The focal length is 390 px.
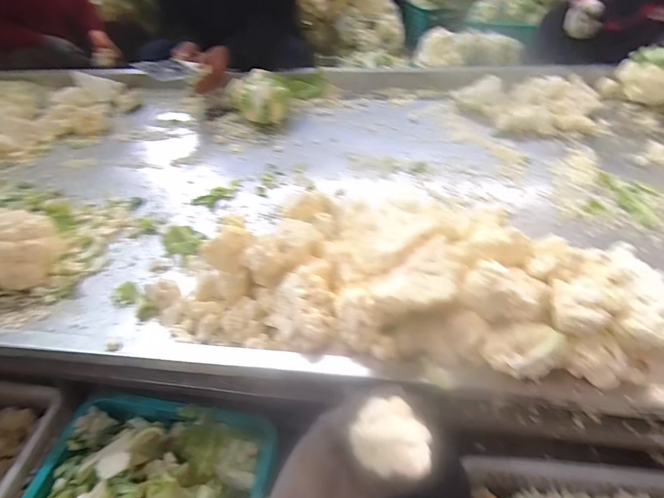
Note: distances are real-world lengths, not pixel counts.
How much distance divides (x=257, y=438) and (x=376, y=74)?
1121 mm

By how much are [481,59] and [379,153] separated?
3.686 ft

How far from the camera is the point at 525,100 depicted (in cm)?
111.2

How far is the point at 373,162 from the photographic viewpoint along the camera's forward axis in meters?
0.975

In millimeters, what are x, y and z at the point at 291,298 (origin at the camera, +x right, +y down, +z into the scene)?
(-56, 70, 539)

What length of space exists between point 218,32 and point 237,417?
56.64 inches

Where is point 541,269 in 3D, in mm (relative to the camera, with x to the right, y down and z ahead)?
(270, 27, 498)

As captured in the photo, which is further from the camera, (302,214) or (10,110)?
(10,110)

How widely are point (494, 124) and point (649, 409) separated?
792mm

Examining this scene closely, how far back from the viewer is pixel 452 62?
1800mm

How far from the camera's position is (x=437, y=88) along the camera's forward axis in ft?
4.047

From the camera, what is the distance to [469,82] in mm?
1196

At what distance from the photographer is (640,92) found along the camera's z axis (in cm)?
105.9

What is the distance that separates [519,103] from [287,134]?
26.10 inches

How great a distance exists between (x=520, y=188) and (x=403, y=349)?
53.6 cm

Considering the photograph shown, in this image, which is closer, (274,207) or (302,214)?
(302,214)

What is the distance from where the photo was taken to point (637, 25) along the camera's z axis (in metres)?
1.469

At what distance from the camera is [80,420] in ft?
2.138

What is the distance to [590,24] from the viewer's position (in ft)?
5.113

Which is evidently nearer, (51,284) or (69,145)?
(51,284)

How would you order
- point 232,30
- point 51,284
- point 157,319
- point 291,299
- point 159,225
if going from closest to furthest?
1. point 291,299
2. point 157,319
3. point 51,284
4. point 159,225
5. point 232,30

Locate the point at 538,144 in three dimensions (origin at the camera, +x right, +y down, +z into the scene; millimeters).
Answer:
(515, -260, 967)

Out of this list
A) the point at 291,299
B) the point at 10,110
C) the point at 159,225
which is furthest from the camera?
the point at 10,110
